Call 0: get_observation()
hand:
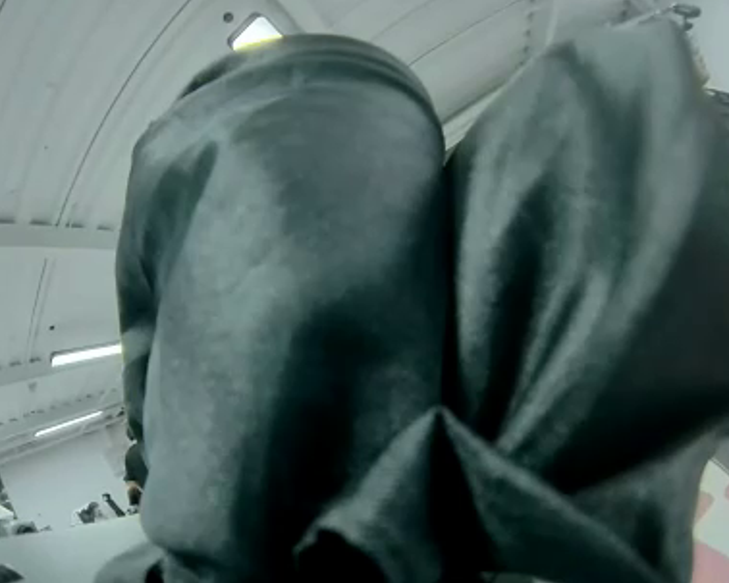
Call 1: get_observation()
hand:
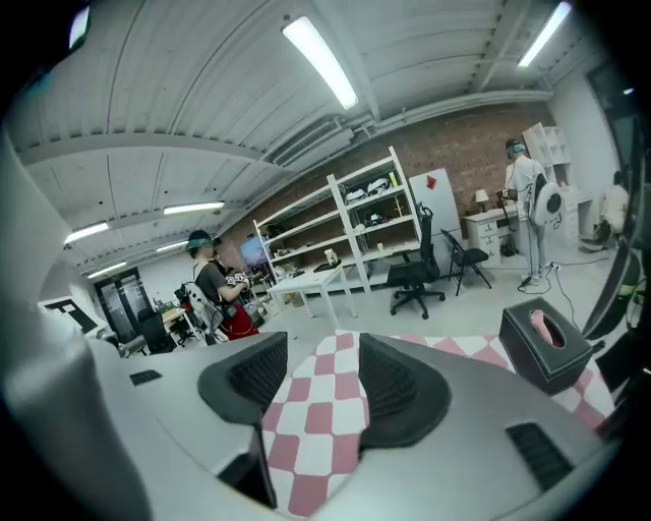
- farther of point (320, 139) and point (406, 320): point (320, 139)
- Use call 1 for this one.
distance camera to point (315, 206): 3295 mm
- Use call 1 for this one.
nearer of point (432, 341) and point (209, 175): point (432, 341)
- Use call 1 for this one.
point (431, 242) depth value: 1985 mm
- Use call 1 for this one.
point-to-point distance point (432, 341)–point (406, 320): 1450 mm
